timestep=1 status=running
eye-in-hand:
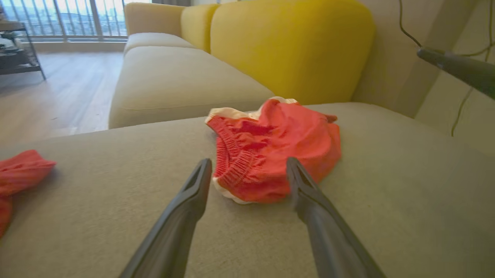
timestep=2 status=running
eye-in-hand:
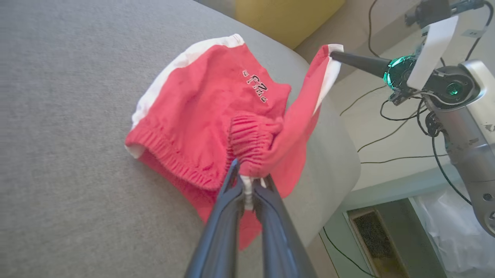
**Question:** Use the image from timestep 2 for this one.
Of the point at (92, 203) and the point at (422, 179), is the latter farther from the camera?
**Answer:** Yes.

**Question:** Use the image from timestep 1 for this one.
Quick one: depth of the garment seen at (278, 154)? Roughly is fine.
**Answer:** Somewhere near 233 mm.

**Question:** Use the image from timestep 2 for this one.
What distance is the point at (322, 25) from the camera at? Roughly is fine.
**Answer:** About 739 mm.

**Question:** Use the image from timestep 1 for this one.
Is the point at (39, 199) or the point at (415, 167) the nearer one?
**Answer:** The point at (39, 199), by the look of it.

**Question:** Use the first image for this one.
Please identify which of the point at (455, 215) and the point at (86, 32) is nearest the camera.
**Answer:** The point at (455, 215) is the nearer one.

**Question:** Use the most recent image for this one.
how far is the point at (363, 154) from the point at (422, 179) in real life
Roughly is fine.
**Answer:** I get 253 mm.

